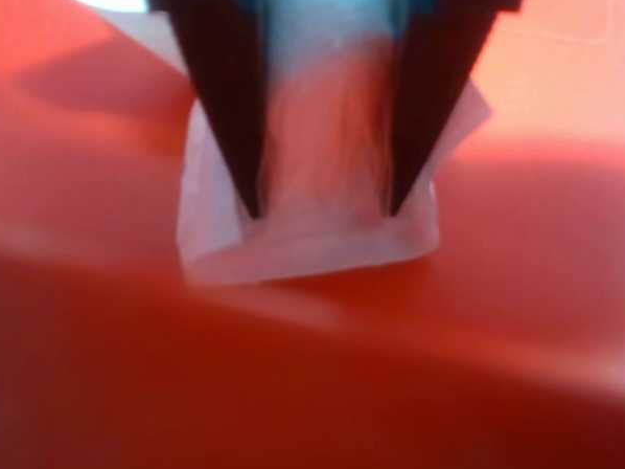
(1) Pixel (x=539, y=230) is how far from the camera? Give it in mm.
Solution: 104 mm or so.
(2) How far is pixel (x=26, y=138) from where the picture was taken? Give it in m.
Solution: Its depth is about 0.116 m.
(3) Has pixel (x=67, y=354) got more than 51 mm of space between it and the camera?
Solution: yes
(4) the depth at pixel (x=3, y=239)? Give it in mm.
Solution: Roughly 106 mm from the viewpoint.
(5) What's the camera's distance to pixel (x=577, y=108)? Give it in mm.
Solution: Its depth is about 116 mm.
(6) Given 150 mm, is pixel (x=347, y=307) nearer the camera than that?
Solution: yes
